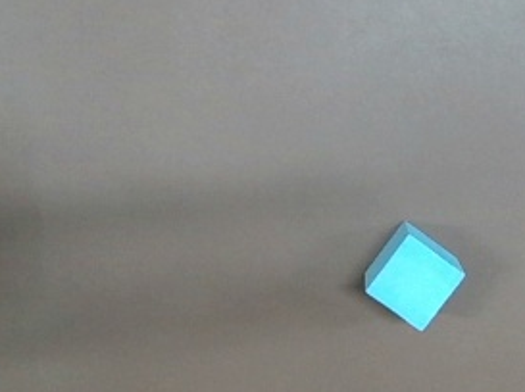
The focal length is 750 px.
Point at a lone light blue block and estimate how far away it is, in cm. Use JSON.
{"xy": [414, 273], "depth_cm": 60.8}
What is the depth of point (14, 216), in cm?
66.8
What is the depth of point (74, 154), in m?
0.659
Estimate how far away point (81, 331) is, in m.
0.683
